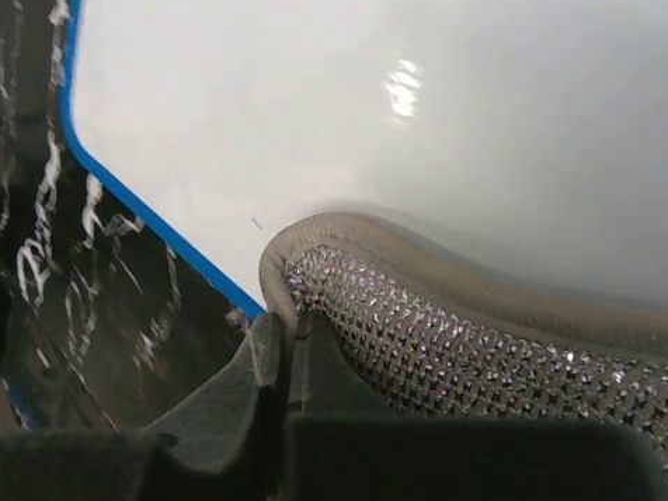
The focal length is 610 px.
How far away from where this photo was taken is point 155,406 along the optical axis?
9.07 inches

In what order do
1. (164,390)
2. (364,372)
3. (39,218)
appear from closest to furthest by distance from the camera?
(364,372) < (164,390) < (39,218)

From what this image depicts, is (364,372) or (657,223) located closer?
(657,223)

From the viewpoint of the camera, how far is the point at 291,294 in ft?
0.475

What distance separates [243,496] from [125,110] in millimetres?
172

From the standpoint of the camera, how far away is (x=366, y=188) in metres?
0.143

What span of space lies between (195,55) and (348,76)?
2.26 inches

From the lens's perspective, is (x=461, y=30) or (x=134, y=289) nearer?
(x=461, y=30)

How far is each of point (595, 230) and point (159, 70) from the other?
0.453ft

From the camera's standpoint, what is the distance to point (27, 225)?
0.913 ft

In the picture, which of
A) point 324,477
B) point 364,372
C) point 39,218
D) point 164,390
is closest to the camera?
point 324,477

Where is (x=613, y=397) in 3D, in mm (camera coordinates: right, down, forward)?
(48, 25, 105)

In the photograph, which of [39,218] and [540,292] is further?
[39,218]

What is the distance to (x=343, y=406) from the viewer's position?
0.087 meters

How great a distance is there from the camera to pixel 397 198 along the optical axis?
0.454ft

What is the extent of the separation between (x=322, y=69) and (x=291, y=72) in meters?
0.010

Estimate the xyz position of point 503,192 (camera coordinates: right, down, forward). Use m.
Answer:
(0.034, -0.011, 0.122)

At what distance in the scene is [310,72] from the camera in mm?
149

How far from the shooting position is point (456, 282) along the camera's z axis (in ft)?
0.414

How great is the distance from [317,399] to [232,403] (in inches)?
0.49

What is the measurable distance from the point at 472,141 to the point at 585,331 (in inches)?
1.71

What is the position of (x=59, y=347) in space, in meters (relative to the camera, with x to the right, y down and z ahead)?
(-0.127, 0.045, 0.278)

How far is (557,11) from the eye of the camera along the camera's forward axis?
110mm
